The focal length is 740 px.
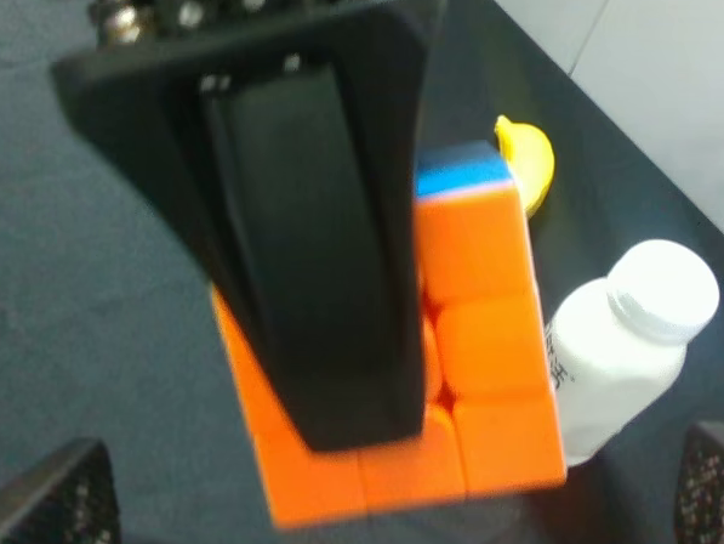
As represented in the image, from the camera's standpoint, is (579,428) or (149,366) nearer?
(579,428)

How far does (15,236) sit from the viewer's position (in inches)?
16.88

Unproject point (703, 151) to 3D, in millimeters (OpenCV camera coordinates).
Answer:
(235, -83, 511)

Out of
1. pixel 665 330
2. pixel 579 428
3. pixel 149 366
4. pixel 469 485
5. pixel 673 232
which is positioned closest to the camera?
pixel 469 485

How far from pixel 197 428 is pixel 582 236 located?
27.8 centimetres

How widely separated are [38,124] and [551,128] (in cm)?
35.5

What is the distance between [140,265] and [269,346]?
34.0 cm

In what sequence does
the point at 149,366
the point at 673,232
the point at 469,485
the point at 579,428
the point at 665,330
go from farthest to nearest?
the point at 673,232 > the point at 149,366 > the point at 579,428 > the point at 665,330 > the point at 469,485

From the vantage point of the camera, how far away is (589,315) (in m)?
0.309

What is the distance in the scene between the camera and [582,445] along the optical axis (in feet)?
1.189

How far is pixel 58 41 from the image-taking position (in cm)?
52.5

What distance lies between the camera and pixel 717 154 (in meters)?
0.503

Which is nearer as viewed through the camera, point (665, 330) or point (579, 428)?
point (665, 330)

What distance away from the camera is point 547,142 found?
0.508 meters

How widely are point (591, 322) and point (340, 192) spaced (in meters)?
0.232

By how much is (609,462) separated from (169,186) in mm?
364

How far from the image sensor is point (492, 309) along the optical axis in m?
0.129

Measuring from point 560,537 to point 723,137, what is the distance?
290 millimetres

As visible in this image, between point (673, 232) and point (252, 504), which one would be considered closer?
point (252, 504)

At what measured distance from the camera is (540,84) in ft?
1.903

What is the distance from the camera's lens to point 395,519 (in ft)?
1.204

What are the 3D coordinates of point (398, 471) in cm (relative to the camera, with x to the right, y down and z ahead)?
(0.7, 3.8, 14.0)

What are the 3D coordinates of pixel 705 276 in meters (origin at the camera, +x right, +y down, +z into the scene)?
(0.135, 0.002, 0.291)
